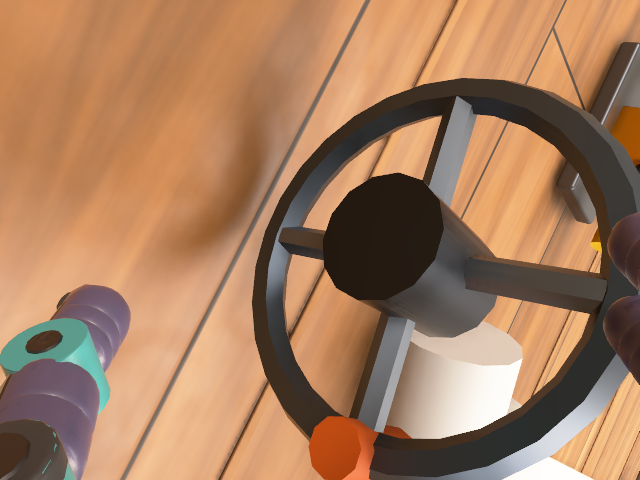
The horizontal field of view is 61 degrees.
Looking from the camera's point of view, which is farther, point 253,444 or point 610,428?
point 610,428

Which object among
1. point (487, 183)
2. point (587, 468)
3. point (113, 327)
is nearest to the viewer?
point (113, 327)

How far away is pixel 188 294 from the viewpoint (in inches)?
7.59

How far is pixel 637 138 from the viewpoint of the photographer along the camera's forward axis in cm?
38.7

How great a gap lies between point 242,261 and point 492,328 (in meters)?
0.16

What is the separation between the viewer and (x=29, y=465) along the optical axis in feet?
0.24

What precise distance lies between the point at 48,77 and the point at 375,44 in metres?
0.13

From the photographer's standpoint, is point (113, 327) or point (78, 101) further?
point (78, 101)

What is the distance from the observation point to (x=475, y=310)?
0.16 metres

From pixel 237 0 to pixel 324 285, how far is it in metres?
0.12

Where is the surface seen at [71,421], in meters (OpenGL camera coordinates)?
(-0.040, -0.029, -0.087)

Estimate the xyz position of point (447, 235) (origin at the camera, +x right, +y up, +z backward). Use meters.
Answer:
(0.031, 0.001, -0.134)

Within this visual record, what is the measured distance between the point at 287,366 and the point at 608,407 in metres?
0.75

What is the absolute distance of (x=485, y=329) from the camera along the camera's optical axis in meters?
0.29

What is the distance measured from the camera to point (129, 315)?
0.12 meters

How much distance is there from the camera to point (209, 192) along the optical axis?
18.6 cm

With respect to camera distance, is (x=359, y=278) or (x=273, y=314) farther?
(x=273, y=314)

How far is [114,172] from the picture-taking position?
161mm

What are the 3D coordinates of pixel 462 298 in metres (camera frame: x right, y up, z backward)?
(0.039, -0.016, -0.149)

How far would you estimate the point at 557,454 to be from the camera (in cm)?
63.8

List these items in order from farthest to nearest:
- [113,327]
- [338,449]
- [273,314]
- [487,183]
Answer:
[487,183]
[273,314]
[338,449]
[113,327]

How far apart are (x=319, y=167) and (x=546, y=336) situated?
374 mm

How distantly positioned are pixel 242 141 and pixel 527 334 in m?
0.34
